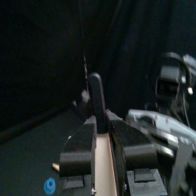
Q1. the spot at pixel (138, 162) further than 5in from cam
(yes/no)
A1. no

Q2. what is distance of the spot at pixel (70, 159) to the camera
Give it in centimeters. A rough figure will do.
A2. Looks like 7cm.

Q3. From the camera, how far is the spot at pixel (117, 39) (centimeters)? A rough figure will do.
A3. 83cm.

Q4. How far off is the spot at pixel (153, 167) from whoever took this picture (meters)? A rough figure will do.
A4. 0.07m from the camera.

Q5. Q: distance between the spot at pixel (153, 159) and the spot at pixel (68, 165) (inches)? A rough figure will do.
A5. They're about 2in apart.

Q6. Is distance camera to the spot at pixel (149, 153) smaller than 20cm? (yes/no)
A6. yes

